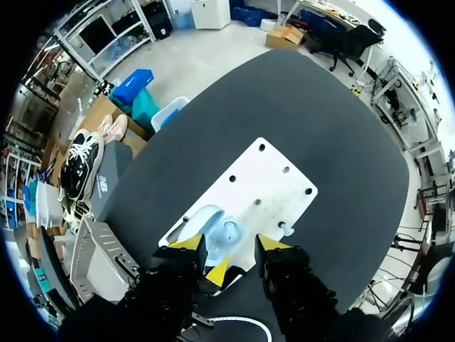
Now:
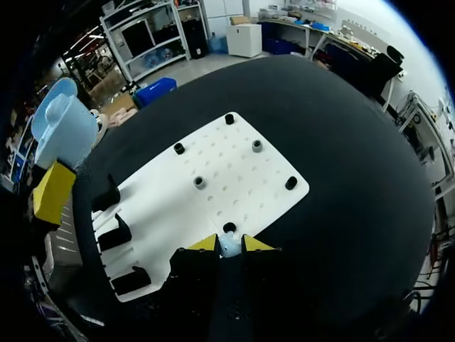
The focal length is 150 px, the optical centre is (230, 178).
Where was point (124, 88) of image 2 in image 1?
[97, 91]
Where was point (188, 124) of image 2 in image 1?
[225, 150]
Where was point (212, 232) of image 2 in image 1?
[272, 229]
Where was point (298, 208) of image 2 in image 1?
[312, 203]
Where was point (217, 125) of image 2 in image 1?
[253, 153]
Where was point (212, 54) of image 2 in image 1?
[178, 31]
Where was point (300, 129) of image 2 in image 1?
[308, 145]
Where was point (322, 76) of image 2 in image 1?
[316, 77]
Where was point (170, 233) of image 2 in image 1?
[245, 237]
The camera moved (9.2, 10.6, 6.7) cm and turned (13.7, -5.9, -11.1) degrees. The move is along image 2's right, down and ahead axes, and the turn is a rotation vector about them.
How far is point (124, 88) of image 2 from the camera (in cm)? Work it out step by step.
Same point in image 1: (97, 91)
Lens distortion: too large to triangulate
Depth by eye ≈ 101.4 cm
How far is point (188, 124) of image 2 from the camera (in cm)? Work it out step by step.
Same point in image 1: (225, 150)
Lens distortion: too large to triangulate
Depth by eye ≈ 22.5 cm
